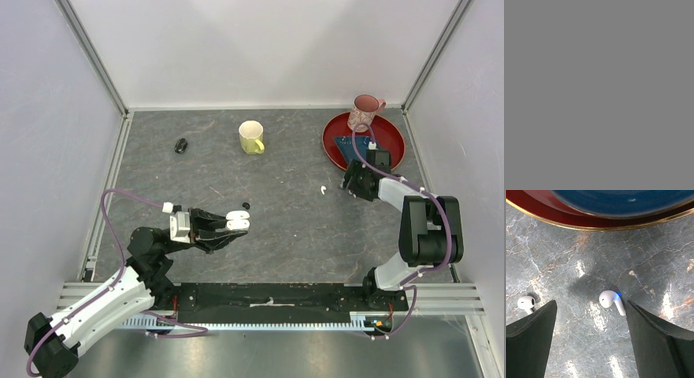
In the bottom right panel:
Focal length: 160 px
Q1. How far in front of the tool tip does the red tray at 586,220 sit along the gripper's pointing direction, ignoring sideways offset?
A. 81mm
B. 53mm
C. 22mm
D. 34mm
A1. D. 34mm

